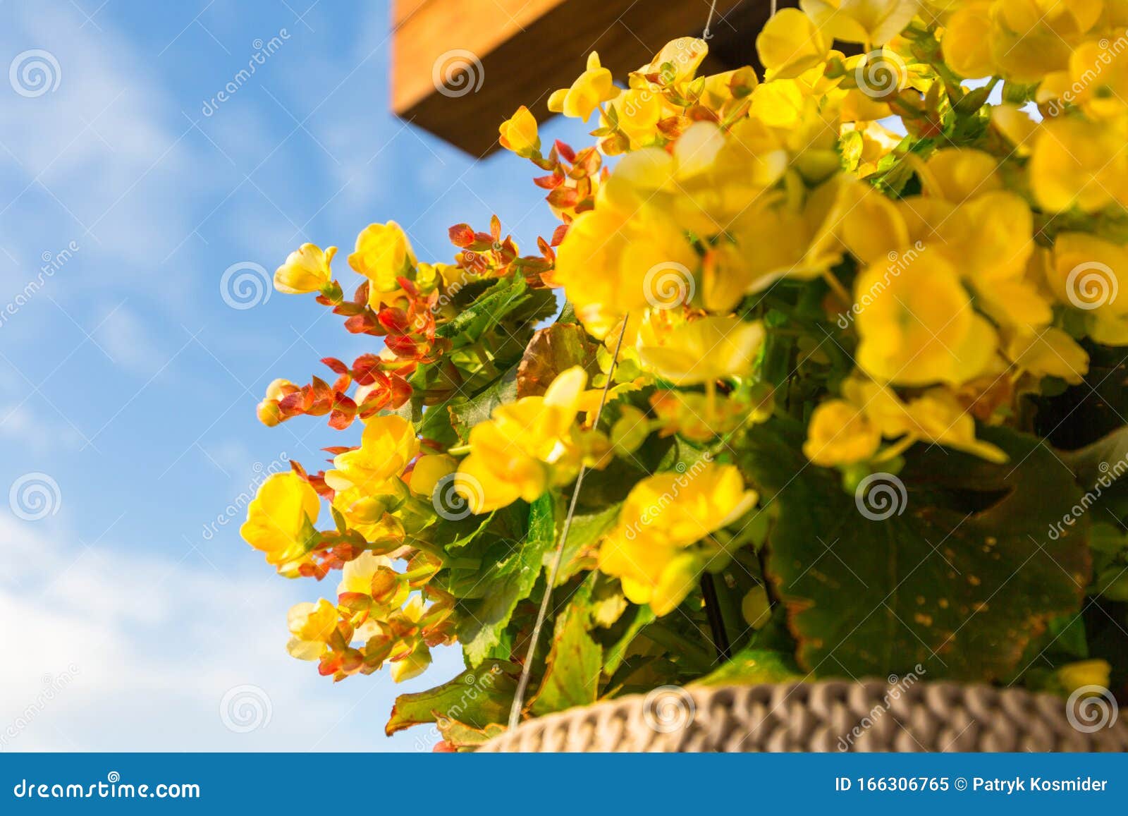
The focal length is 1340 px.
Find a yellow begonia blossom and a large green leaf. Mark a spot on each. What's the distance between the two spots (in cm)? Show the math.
Yellow begonia blossom: at (891, 422), depth: about 49.5 cm
Large green leaf: at (922, 558), depth: about 53.1 cm
Difference across the image: about 5.9 cm
Depth difference = 53.1 - 49.5 = 3.6 cm
Straight-line distance = sqrt(difference across the image^2 + depth difference^2) = sqrt(5.9^2 + 3.6^2) = 6.9 cm
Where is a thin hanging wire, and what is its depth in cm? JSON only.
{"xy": [560, 552], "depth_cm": 50.9}
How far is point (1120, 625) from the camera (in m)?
0.587
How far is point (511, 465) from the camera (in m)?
0.530
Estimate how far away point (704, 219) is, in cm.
51.3
